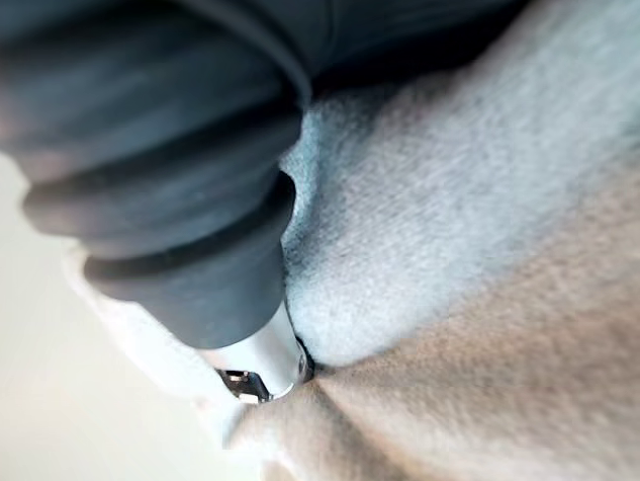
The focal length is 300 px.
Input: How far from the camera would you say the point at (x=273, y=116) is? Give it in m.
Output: 0.06
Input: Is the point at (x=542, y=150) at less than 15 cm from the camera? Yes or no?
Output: Yes.
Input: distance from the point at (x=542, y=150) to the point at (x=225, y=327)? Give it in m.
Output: 0.09
